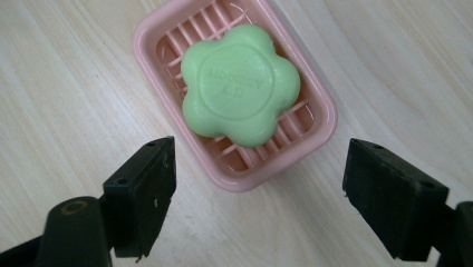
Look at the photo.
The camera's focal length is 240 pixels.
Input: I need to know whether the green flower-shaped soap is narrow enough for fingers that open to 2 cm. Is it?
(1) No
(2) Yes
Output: (1) No
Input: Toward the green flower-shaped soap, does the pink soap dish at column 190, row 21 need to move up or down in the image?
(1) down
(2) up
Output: (1) down
